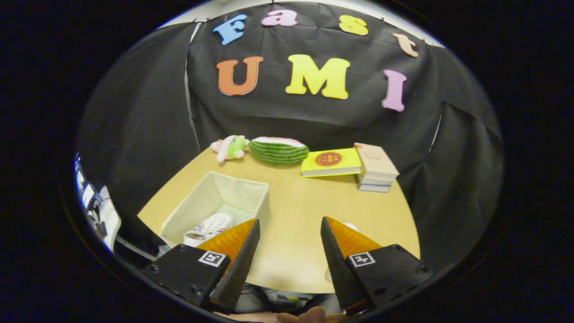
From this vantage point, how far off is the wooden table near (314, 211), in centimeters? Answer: 48.6 centimeters
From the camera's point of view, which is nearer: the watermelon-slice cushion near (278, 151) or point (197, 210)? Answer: point (197, 210)
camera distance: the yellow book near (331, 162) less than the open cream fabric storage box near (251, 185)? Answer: no
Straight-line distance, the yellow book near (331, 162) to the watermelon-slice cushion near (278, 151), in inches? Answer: 9.6 inches
